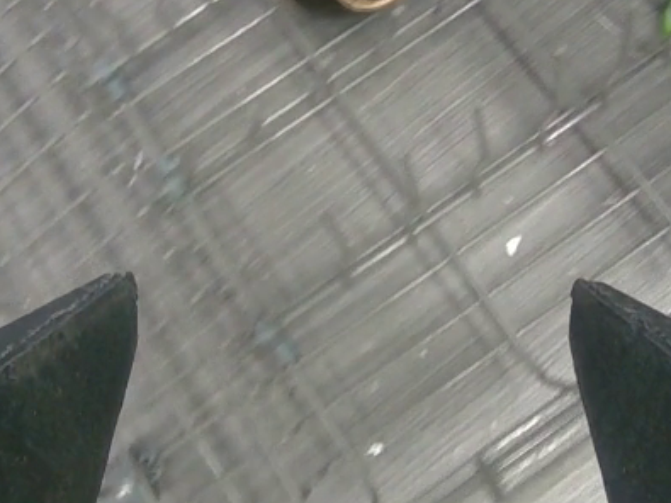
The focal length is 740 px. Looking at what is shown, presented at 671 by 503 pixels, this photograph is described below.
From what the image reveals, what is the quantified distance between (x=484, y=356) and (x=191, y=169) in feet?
0.70

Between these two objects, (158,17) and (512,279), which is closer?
(512,279)

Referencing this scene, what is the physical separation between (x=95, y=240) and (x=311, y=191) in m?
0.14

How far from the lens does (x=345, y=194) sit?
452mm

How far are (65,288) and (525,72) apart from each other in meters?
0.32

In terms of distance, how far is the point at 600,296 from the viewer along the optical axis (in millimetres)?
130

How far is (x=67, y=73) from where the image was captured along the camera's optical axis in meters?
0.48

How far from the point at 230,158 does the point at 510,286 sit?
0.19 meters

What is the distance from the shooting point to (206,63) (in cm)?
47.3

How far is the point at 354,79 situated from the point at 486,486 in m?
0.26

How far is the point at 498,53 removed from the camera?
1.480 ft

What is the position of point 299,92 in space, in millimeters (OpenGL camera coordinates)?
(-22, 101, -463)

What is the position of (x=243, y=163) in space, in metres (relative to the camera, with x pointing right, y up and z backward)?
(-0.057, 0.055, -0.462)

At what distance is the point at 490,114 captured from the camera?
0.45 metres

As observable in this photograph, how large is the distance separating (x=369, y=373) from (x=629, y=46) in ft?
0.84

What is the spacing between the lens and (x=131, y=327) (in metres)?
0.15

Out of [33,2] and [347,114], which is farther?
[33,2]

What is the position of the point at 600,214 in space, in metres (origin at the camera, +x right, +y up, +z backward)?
(0.158, 0.022, -0.431)

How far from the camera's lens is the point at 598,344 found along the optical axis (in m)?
0.13

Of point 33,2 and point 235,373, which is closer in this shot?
point 235,373

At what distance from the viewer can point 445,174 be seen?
0.45 metres
